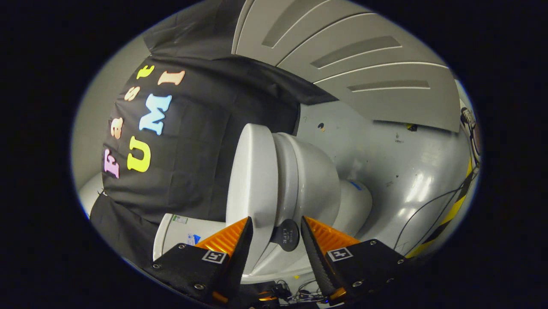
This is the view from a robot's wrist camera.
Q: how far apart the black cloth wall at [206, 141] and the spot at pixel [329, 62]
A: 92.5 centimeters
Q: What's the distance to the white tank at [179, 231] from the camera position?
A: 31.3 centimeters
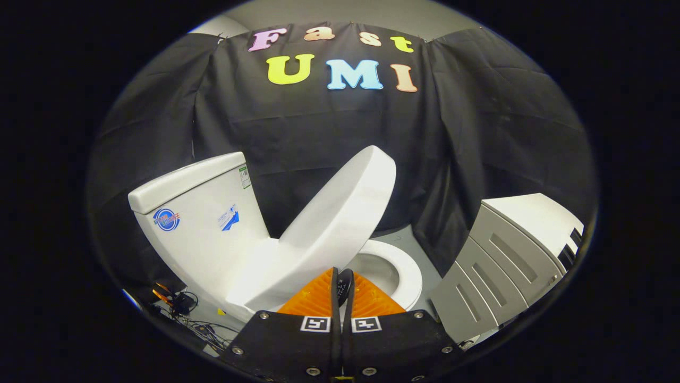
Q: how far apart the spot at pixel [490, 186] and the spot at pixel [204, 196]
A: 117.0 centimeters
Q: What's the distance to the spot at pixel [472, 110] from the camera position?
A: 70.0 centimeters
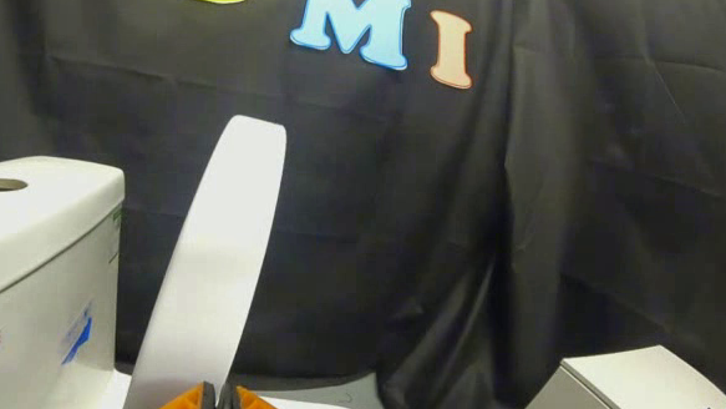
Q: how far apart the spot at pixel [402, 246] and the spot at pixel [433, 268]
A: 15.4 centimeters
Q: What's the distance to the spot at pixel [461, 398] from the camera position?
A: 112.9 centimeters
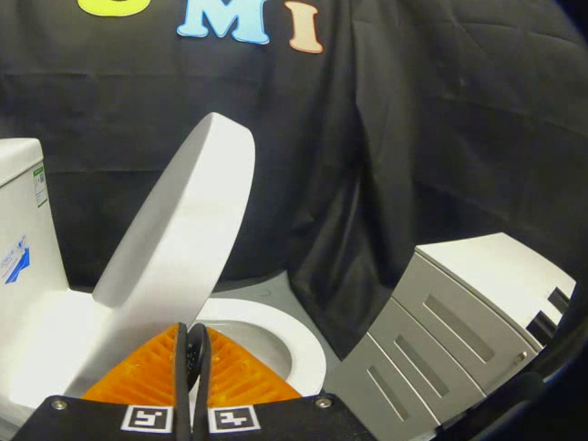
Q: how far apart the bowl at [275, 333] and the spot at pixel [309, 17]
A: 133.9 centimeters
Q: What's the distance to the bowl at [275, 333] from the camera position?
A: 43.1 centimeters
